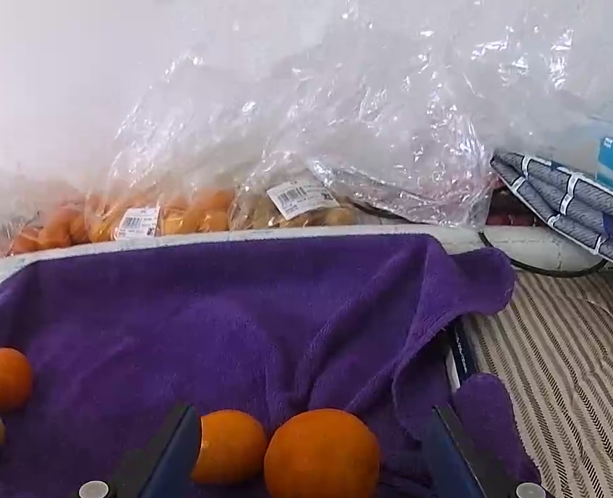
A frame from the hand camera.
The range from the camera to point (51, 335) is 25.9 cm.
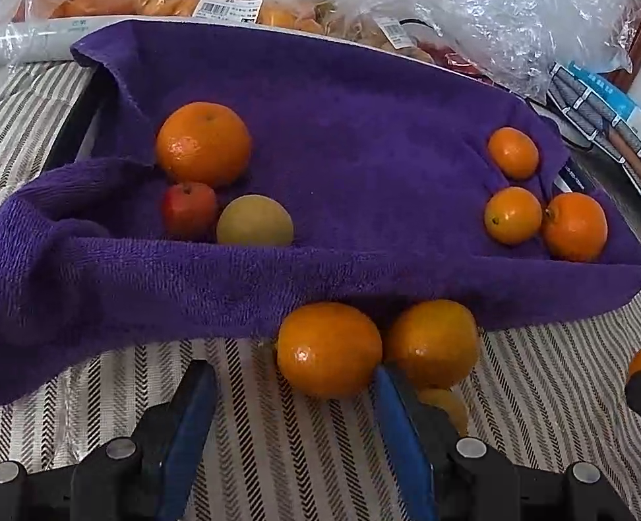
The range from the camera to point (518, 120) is 30.4 cm.
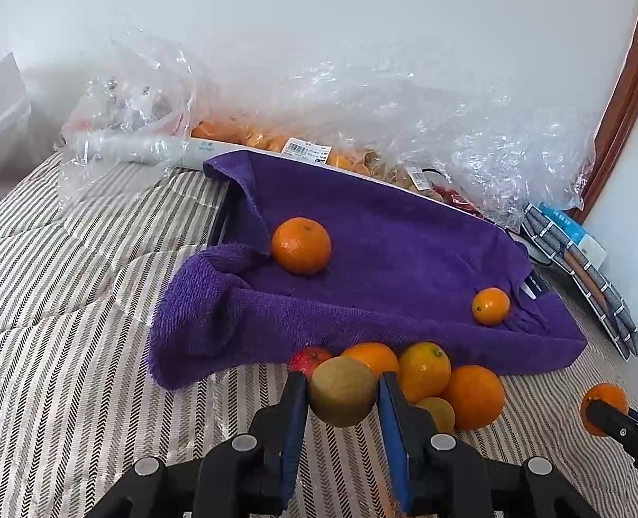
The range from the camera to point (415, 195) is 35.2 cm.
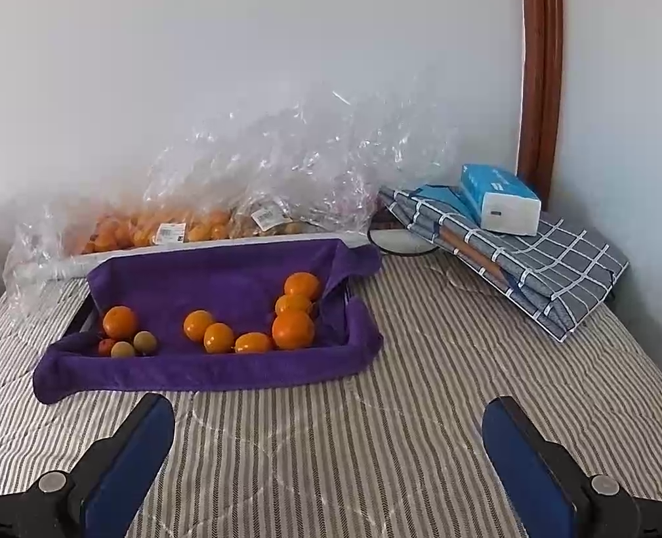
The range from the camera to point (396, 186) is 57.3 cm.
